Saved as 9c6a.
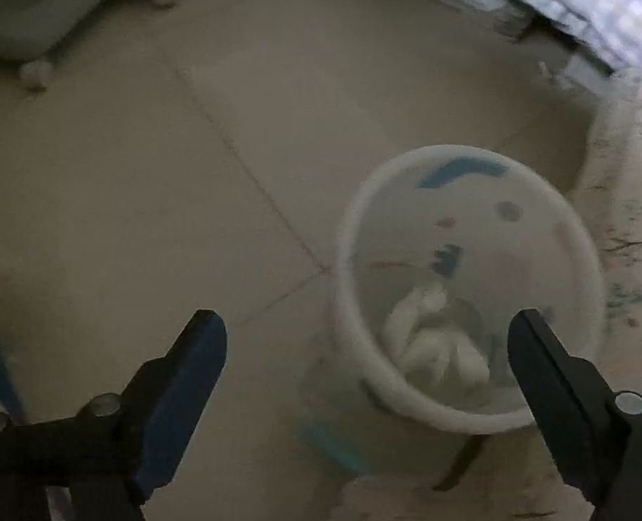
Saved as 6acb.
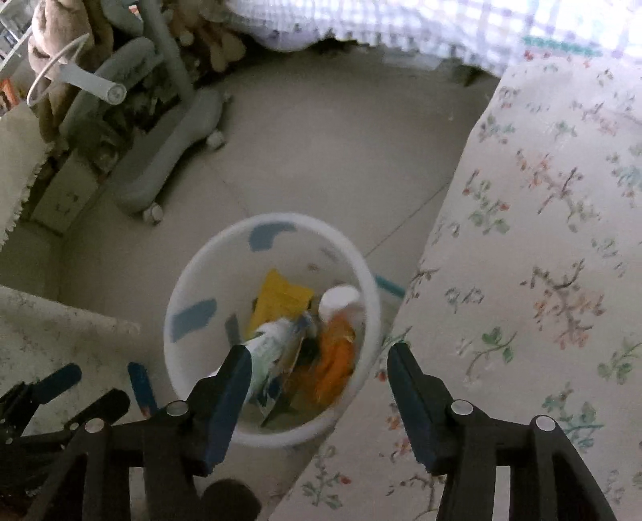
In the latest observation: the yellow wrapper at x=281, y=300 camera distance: 11.1 inches
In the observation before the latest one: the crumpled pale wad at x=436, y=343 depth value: 12.7 inches
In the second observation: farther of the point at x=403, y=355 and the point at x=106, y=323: The point at x=106, y=323
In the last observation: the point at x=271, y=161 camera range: 29.9 inches
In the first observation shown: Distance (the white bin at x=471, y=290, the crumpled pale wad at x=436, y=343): 3.2 inches
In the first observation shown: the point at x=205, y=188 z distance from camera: 22.9 inches
